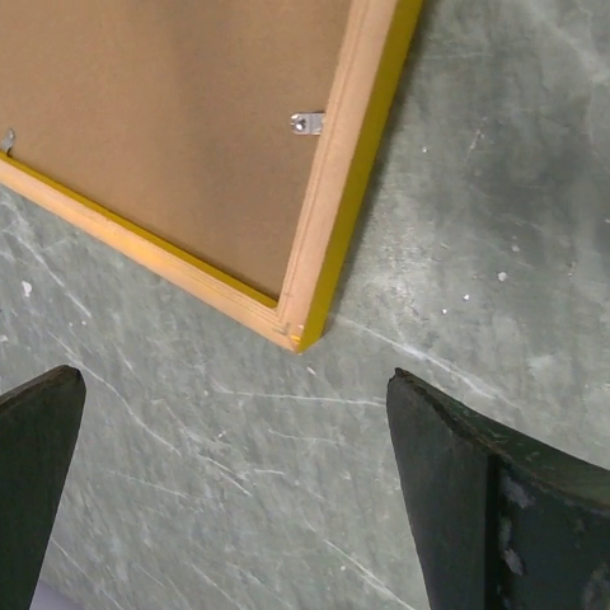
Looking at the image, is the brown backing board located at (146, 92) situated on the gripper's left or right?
Left, I think.
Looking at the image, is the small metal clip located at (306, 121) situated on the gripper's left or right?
Right, I think.
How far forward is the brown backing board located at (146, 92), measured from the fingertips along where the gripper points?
155mm in the pointing direction.
